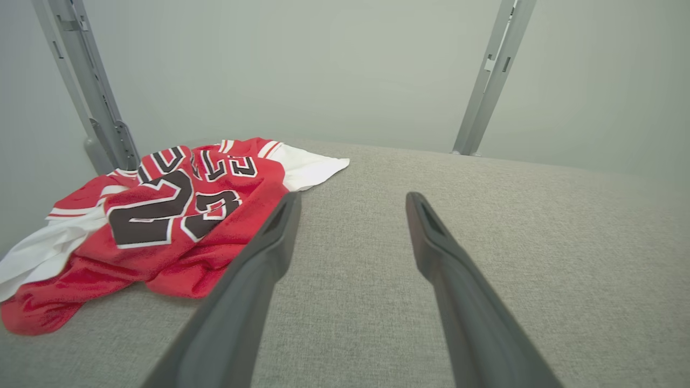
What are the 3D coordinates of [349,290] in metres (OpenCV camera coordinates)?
(0.005, 0.085, 0.212)

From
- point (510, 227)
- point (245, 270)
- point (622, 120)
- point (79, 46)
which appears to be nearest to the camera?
point (245, 270)

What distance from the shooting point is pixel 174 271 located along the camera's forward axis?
18.8 cm

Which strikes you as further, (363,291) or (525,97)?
(525,97)

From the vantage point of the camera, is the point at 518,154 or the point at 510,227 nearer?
the point at 510,227

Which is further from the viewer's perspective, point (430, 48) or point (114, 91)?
point (114, 91)

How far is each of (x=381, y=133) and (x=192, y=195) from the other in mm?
594

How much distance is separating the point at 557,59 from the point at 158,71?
1.002 meters

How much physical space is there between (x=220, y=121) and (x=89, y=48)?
342 millimetres

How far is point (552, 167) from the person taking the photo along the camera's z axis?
0.453 m

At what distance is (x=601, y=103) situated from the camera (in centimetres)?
67.2

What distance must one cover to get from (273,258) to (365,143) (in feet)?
2.308

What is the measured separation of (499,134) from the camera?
0.735 metres

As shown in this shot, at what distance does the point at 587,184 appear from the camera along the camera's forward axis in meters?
0.401

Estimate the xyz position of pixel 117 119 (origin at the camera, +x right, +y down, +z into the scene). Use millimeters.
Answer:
(-648, -187, 732)

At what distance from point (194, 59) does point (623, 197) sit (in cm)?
90.2

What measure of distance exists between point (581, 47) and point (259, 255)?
2.857 ft

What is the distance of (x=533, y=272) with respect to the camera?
23.8 centimetres

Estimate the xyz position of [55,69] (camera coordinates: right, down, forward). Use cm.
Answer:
(-61.1, -24.6, 52.1)

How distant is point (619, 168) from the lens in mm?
774

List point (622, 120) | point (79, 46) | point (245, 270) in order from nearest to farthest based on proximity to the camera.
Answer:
point (245, 270), point (79, 46), point (622, 120)

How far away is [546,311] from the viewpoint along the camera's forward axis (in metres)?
0.209

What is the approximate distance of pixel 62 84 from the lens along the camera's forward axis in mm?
541
